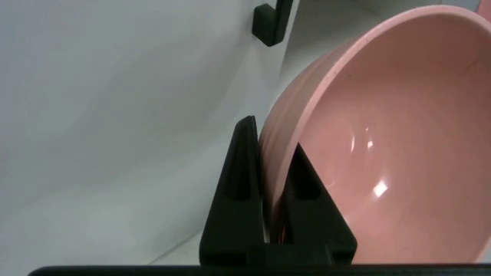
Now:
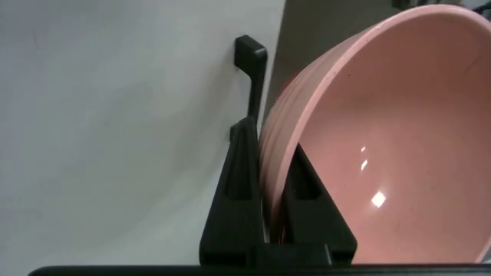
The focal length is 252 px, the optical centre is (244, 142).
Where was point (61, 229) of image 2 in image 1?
[18, 116]
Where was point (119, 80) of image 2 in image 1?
out of view
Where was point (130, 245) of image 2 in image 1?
[119, 156]
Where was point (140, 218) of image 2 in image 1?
[127, 123]
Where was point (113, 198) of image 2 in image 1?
[86, 85]
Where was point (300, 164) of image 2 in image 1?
on the gripper
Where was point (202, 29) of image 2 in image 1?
out of view
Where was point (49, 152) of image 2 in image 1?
out of view
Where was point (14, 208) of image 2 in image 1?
out of view
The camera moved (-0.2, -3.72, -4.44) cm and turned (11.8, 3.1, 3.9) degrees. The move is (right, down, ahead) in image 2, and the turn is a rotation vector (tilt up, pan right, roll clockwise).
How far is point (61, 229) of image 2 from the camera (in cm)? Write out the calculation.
Match in image 1: (18, 116)
Lens distortion: small
With the camera's turn undone = (18, 116) rotated by (-11.8, -3.1, -3.9) degrees = (-9, 185)
Shift in x = -9 - 61 = -70 px
Pixels from centre = -9 - 244 = -253 px
Depth = (focal length × move right - pixels from centre × move ahead) / shift = (252 × (-0.2) - (-253) × (-4.44)) / (-70) = (-50.4 - 1123.32) / (-70) = -1173.72 / (-70) = 16.8 cm
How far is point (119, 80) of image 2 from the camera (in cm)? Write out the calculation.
Match in image 1: out of view, so can't triangulate
Estimated depth ≈ 13.3 cm
